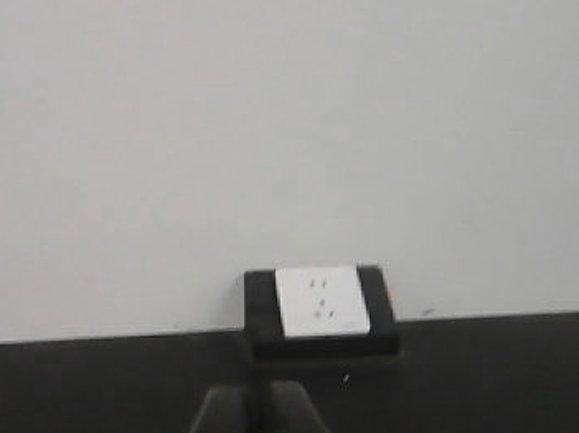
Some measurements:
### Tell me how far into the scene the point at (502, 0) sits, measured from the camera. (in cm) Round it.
81 centimetres

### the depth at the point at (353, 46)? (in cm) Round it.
80 centimetres

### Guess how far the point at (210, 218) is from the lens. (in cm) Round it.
84 centimetres

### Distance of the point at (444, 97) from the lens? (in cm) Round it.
84 centimetres

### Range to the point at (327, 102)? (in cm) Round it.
82 centimetres

